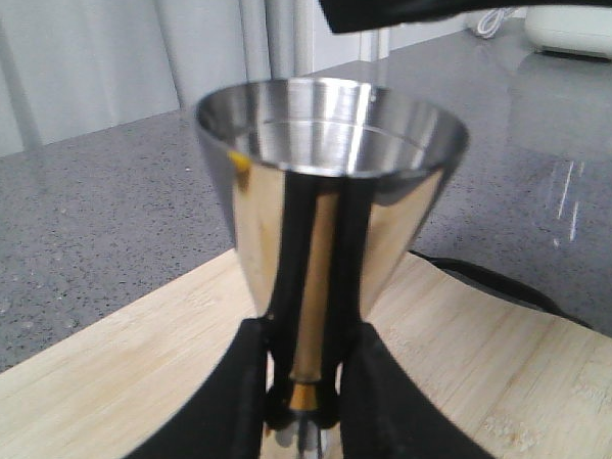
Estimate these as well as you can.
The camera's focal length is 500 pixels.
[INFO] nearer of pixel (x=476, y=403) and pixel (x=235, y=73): pixel (x=476, y=403)
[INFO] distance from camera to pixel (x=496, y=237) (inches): 14.3
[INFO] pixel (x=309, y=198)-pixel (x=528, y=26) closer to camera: pixel (x=309, y=198)
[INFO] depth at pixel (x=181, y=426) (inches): 2.8
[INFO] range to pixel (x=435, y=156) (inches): 3.8
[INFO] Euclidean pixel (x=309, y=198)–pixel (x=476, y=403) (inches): 7.1
